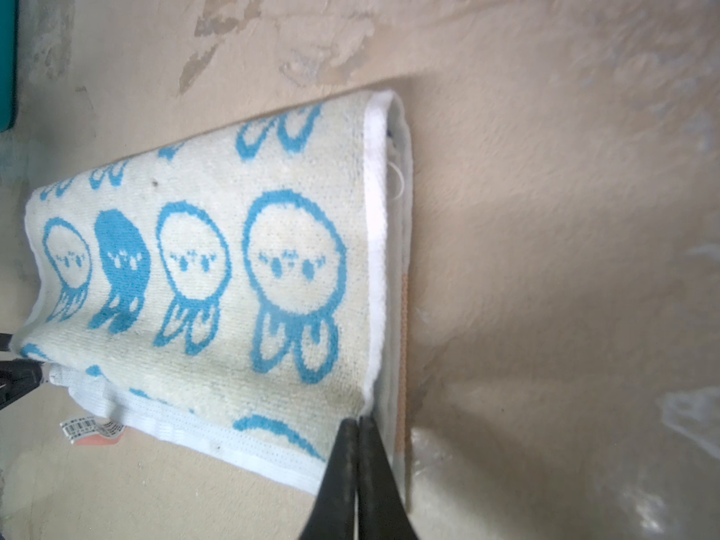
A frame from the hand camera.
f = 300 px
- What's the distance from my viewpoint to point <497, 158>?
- around 9.5 cm
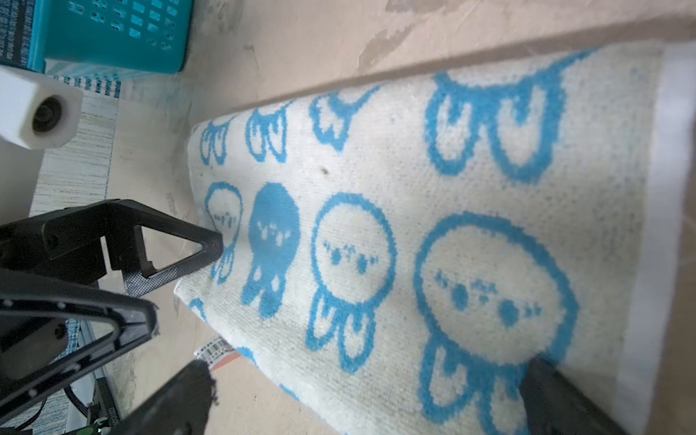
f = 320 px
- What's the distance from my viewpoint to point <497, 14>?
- around 11.0 cm
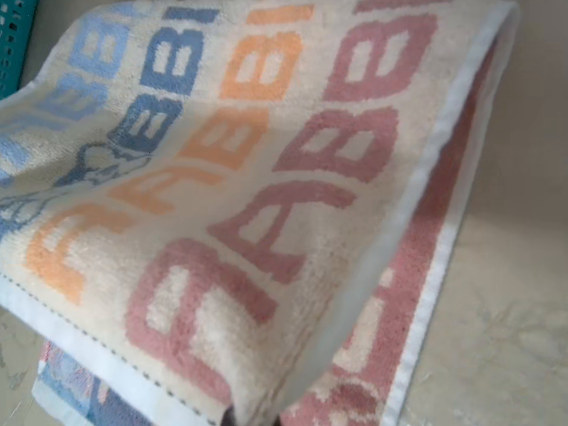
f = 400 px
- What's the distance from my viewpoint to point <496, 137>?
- around 17.8 cm
